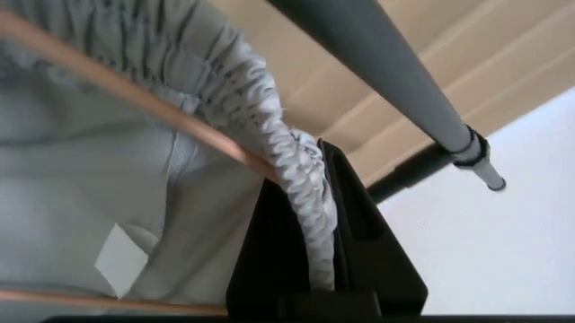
Can you tell how far the point at (374, 172) is from the camera? 986 mm
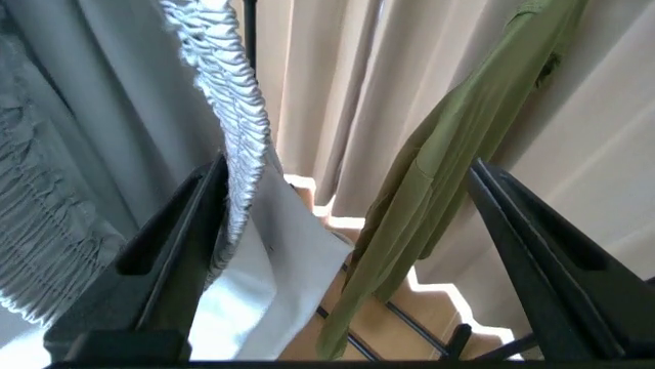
Can you tell how far the point at (499, 335) is from the camera? 910 mm
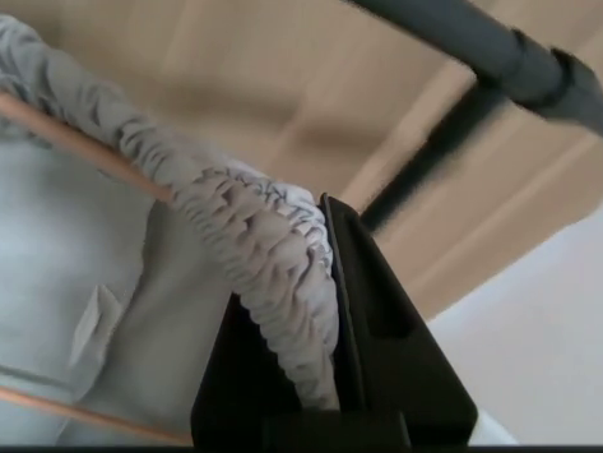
Can you tell how far the point at (487, 72) is from the camera? 223 mm
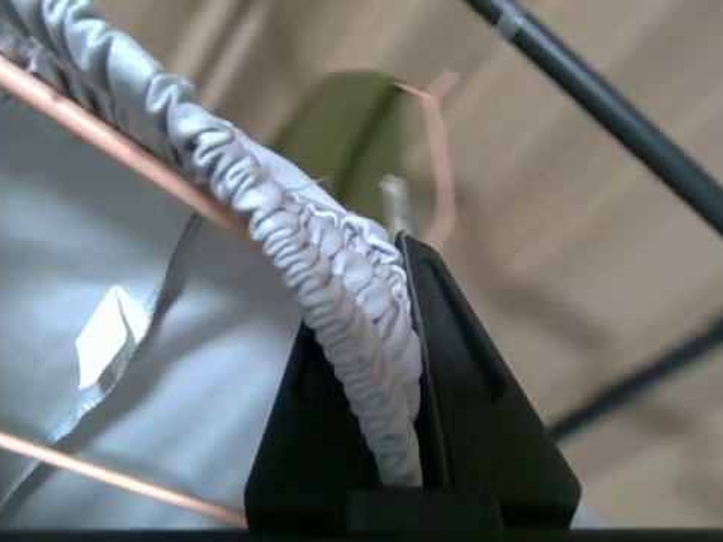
Can you tell how far the point at (291, 97) is from the camera? 674 mm
